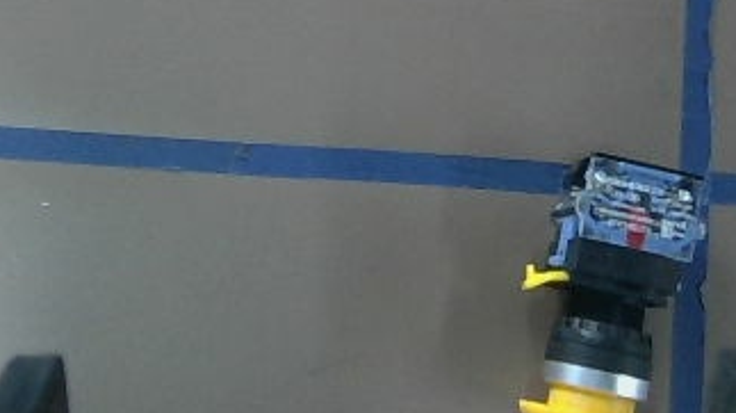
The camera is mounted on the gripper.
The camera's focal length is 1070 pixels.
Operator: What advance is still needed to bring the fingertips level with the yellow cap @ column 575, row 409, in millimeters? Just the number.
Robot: 121
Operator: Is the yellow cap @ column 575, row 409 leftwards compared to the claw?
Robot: no
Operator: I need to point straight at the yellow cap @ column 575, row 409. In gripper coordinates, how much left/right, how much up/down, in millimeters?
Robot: right 59 / down 64
